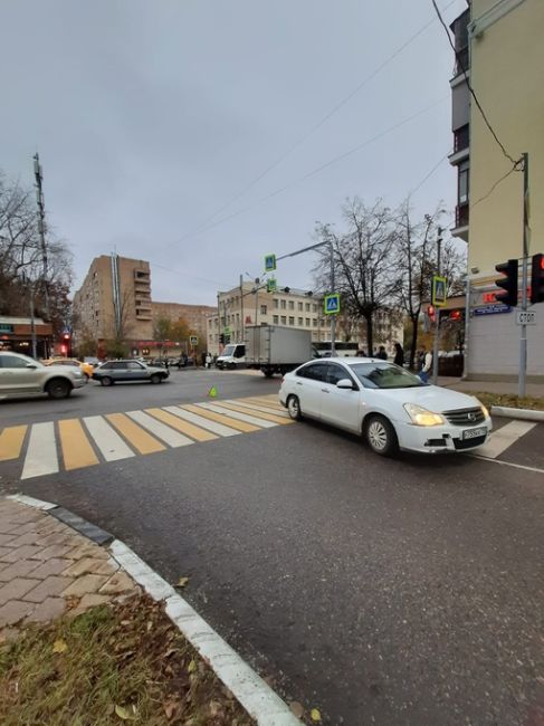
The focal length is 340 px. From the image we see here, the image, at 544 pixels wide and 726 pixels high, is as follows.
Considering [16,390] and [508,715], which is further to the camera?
[16,390]

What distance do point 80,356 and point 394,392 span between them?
7349 centimetres

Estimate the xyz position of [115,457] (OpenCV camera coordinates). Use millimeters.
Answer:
(-2603, 1571, 5637)

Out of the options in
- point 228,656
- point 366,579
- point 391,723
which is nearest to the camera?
point 391,723

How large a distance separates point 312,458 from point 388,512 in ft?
6.20

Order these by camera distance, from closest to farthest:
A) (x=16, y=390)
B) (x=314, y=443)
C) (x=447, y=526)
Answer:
1. (x=447, y=526)
2. (x=314, y=443)
3. (x=16, y=390)

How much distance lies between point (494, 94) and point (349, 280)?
32.7ft

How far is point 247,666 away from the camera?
184 centimetres

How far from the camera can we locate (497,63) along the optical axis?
14359 millimetres

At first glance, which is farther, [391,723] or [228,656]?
[228,656]

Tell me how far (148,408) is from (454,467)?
8.22m

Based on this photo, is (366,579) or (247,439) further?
(247,439)

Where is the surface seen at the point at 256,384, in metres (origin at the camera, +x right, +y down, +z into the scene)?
(-0.78, 1.08, 16.84)

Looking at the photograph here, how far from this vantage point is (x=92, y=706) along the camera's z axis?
1571 mm

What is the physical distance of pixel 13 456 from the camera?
5.76 m

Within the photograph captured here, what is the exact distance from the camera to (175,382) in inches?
754

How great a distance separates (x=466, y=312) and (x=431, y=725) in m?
16.8

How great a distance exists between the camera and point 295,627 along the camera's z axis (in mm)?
2178

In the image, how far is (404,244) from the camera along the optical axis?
20.1m

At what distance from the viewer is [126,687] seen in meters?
1.67

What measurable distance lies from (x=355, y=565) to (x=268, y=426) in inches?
197

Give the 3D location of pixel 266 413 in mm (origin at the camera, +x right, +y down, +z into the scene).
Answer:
(-151, 1373, 9148)

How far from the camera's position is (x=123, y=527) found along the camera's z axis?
3412mm
